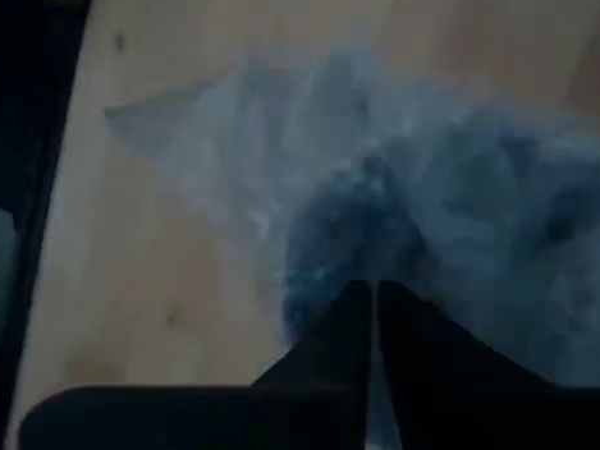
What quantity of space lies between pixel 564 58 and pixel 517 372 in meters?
0.168

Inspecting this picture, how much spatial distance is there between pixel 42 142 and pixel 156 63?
0.090 metres

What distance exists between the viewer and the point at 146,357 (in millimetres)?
252

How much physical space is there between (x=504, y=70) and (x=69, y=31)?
23.5cm

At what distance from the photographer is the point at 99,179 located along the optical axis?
250 millimetres

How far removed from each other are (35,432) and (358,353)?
4.3 centimetres

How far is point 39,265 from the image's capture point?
270mm

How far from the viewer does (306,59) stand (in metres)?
0.205

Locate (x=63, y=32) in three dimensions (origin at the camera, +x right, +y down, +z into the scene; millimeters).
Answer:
(-134, -110, 246)

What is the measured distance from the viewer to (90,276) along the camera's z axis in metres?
0.259

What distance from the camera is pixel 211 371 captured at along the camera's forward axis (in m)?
0.239

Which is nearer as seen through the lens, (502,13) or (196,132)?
(502,13)

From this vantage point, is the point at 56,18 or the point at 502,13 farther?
the point at 56,18

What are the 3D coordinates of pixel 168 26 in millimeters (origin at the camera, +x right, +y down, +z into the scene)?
(-70, -106, 227)

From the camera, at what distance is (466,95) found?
7.23 inches

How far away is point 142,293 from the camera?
0.815 ft

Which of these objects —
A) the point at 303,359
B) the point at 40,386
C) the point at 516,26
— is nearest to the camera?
the point at 303,359

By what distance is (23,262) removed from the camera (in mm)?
274

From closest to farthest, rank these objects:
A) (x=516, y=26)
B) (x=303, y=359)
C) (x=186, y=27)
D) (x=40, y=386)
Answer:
(x=303, y=359), (x=516, y=26), (x=186, y=27), (x=40, y=386)

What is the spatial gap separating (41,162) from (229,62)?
13.5cm

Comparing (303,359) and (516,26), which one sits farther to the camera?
(516,26)

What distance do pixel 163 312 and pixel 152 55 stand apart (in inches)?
5.64

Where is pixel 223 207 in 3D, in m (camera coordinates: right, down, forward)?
(-0.041, -0.009, 0.227)
